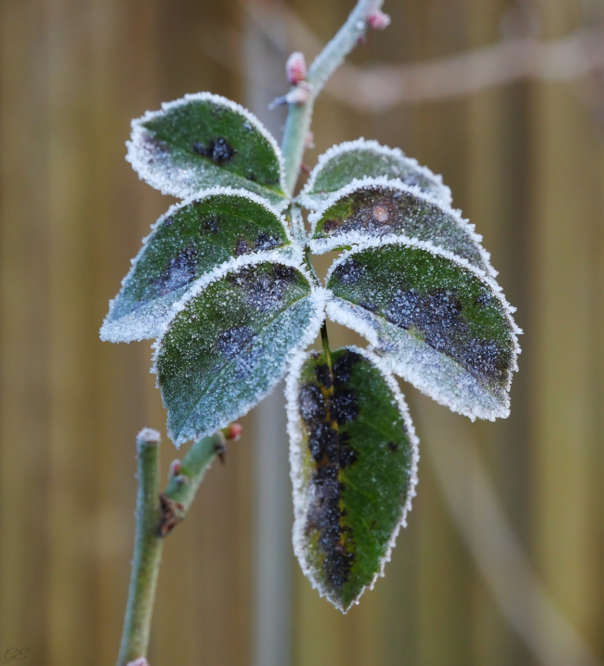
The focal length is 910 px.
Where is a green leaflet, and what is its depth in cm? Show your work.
Location: (347, 470)
Edge pixels: (347, 347), (347, 609)
Size in the image = 609 - 347 = 262 px
True size: about 3.1 cm
Depth = focal length * true size / size in the image = 910 * 3.1 / 262 = 10.8 cm
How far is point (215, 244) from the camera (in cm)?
11.9
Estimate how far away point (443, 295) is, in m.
0.108
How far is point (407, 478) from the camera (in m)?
0.107
